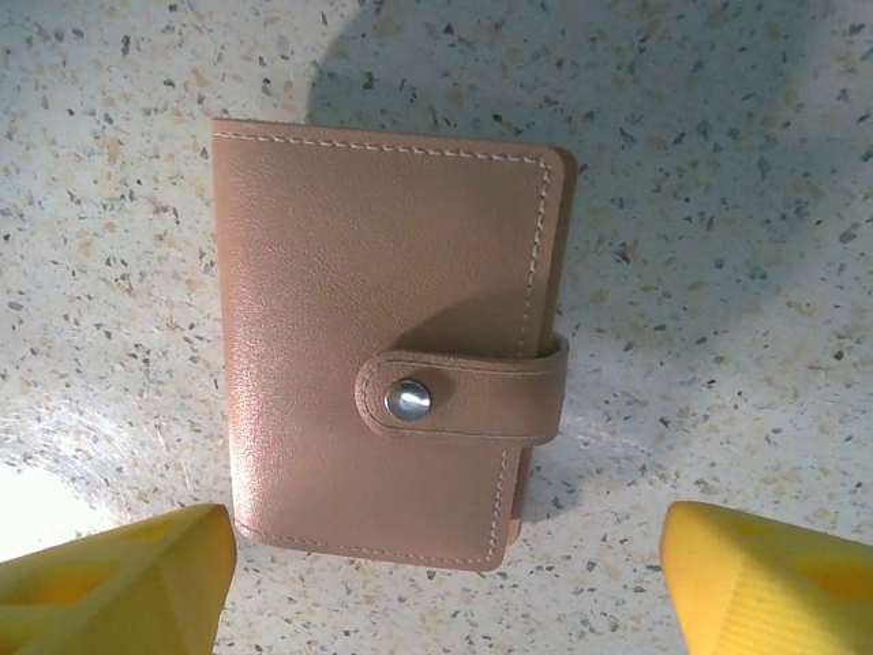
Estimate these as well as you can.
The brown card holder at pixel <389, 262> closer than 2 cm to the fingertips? No
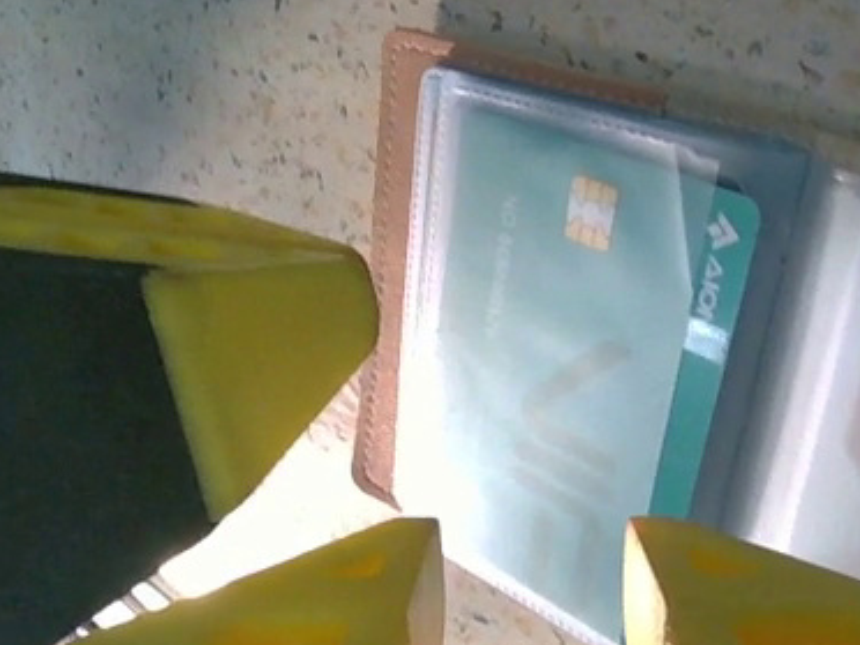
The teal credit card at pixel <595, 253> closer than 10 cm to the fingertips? Yes
